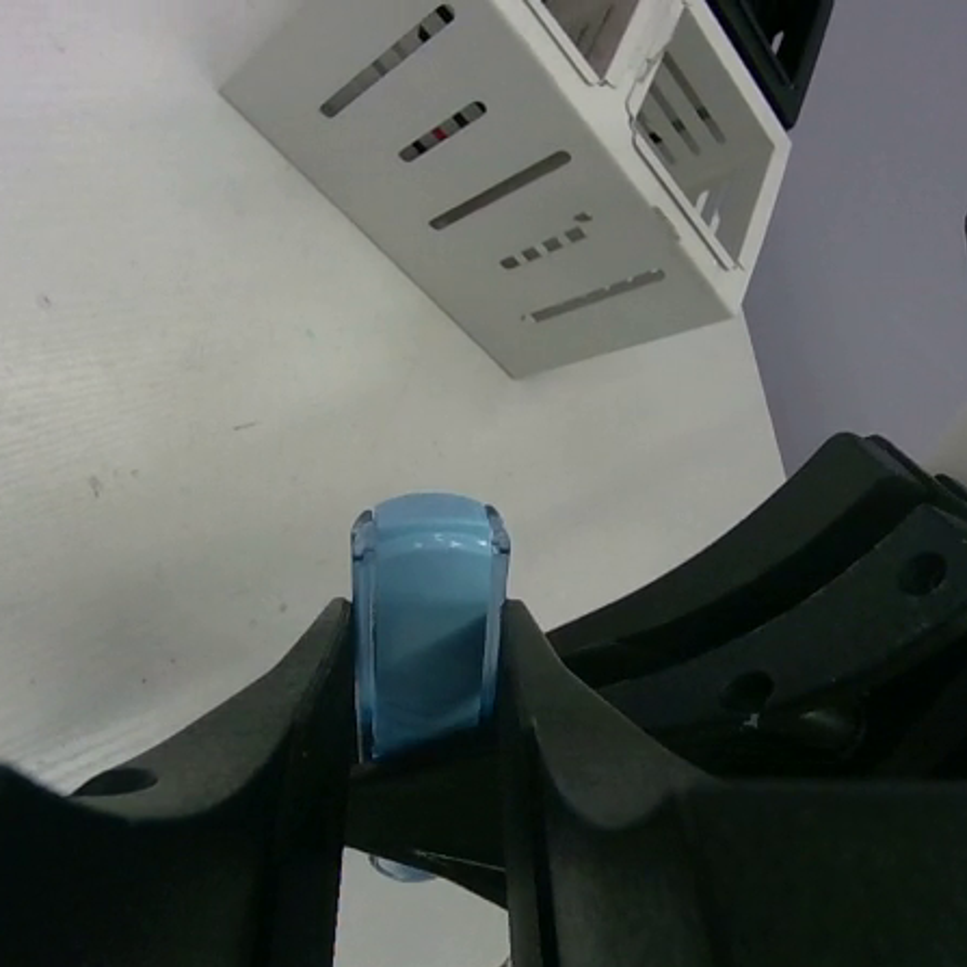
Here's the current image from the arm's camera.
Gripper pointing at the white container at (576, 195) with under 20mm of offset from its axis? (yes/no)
no
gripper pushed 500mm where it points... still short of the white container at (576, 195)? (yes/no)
no
